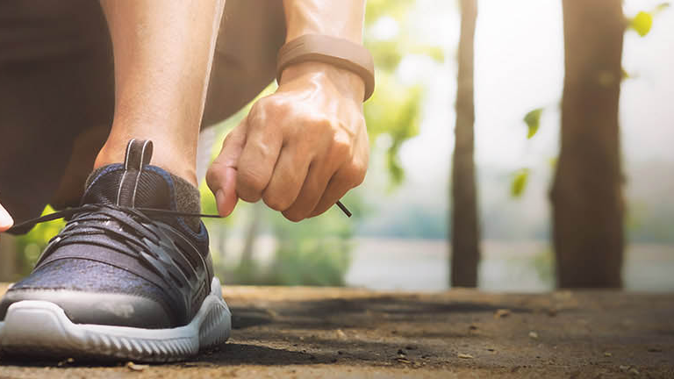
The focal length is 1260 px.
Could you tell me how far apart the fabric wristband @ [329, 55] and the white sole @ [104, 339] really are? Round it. approximately 0.27 metres
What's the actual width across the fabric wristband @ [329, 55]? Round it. approximately 0.02 metres
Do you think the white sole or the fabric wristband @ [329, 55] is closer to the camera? the white sole
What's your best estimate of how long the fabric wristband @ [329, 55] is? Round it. approximately 0.07 metres
